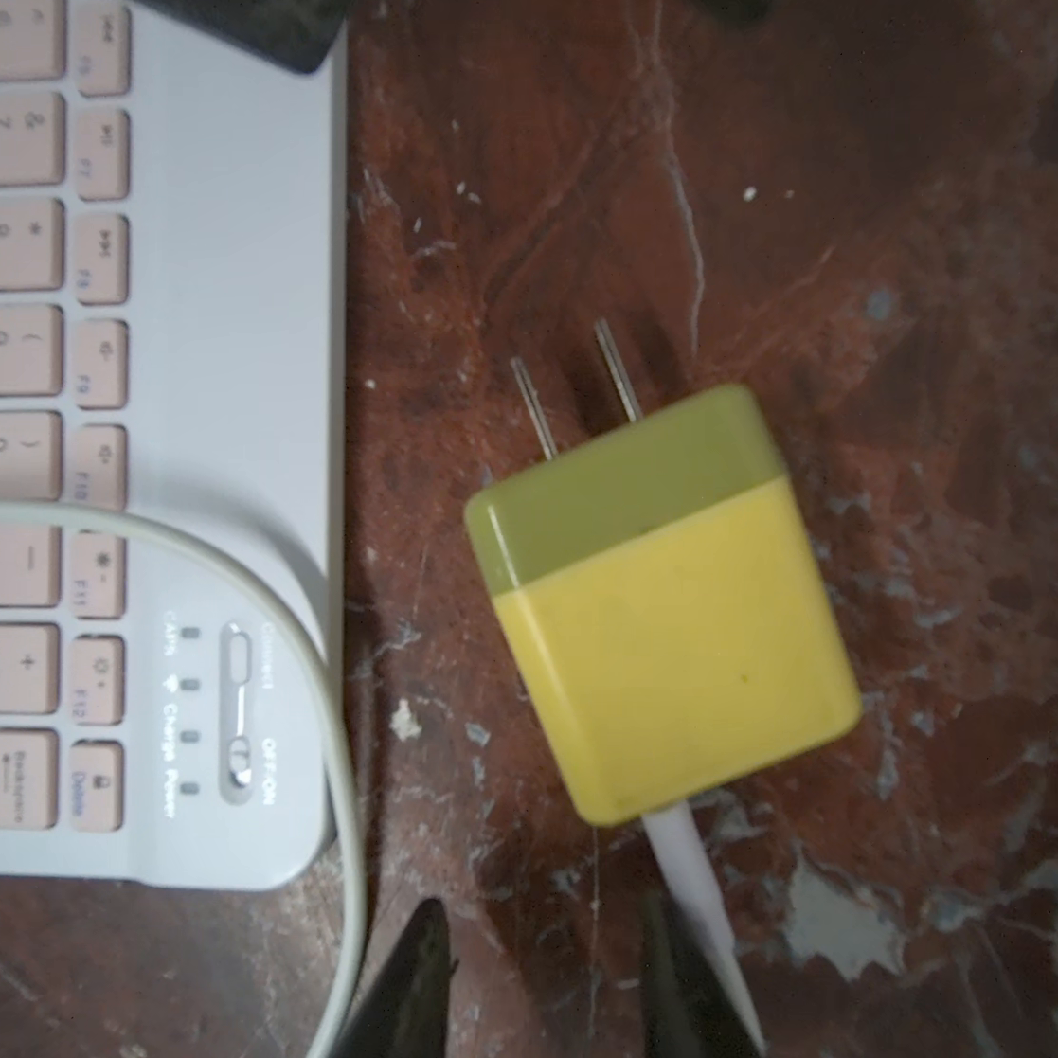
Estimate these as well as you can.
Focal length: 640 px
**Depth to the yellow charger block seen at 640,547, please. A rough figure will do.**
0.08 metres

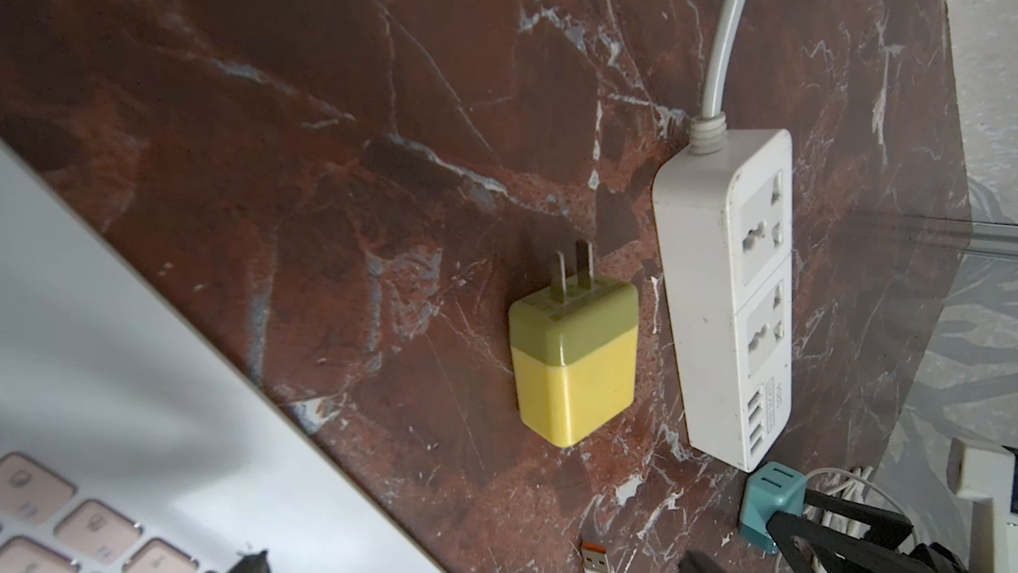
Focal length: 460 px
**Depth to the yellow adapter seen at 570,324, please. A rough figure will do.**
0.14 metres

